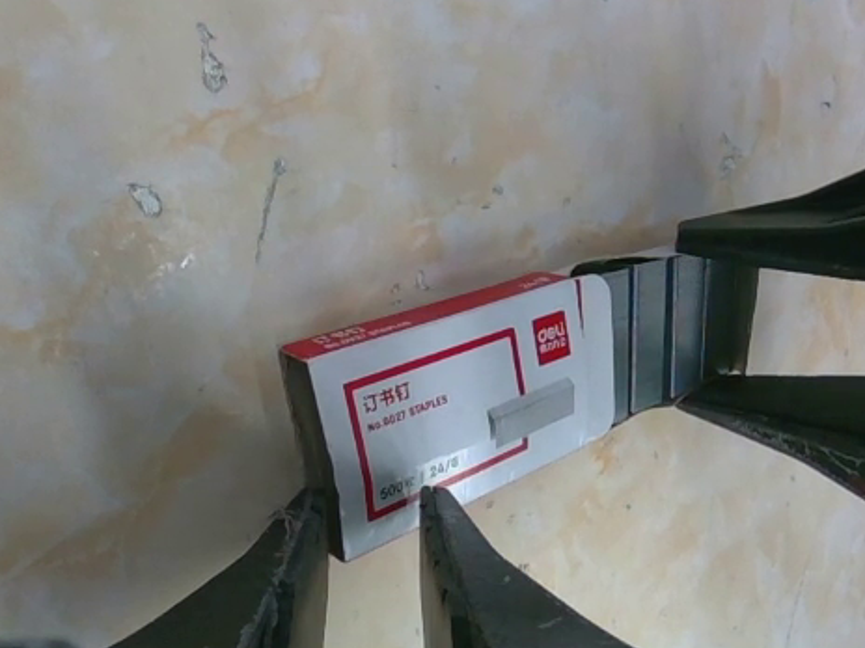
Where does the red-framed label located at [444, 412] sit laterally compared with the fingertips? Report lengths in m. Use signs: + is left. -0.014
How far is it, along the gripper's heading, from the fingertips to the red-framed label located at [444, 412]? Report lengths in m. 0.017
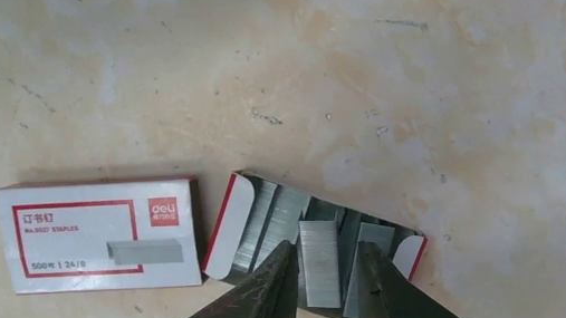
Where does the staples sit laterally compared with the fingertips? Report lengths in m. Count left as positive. +0.004
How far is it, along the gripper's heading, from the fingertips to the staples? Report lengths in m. 0.009
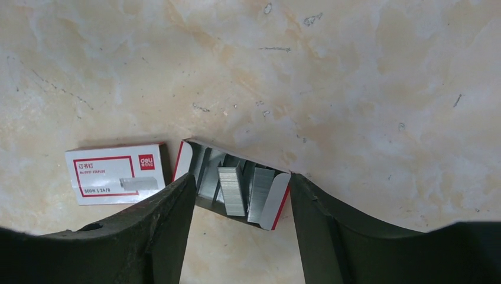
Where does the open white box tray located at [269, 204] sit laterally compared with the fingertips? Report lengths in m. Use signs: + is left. -0.015
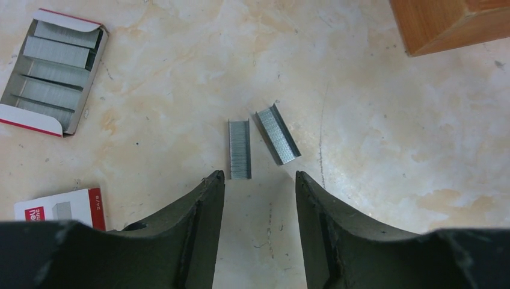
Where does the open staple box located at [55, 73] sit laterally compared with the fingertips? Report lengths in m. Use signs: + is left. +0.122
